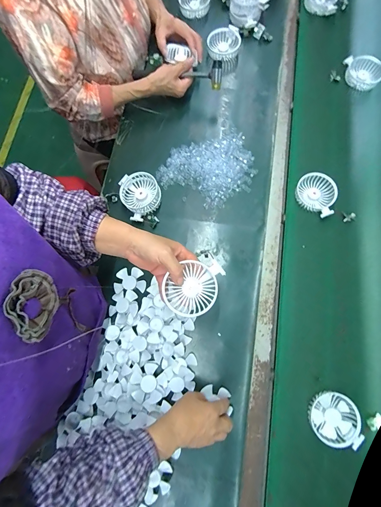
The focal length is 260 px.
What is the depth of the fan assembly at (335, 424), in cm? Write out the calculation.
Endpoints: (335, 391), (335, 449)
Physical size ≈ 11.1 cm
Apparent size = 449 − 391 = 58 px
Depth = focal length × physical size ÷ apparent size = 260 × 11.1 ÷ 58 = 49.8 cm
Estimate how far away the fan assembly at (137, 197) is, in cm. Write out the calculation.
Endpoints: (141, 171), (141, 222)
Physical size ≈ 12.0 cm
Apparent size = 222 − 171 = 51 px
Depth = focal length × physical size ÷ apparent size = 260 × 12.0 ÷ 51 = 61.2 cm
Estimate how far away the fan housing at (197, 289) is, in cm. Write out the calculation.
Endpoints: (167, 307), (220, 265)
Physical size ≈ 11.1 cm
Apparent size = √((220 − 167)² + (307 − 265)²) = 68 px
Depth = focal length × physical size ÷ apparent size = 260 × 11.1 ÷ 68 = 42.4 cm
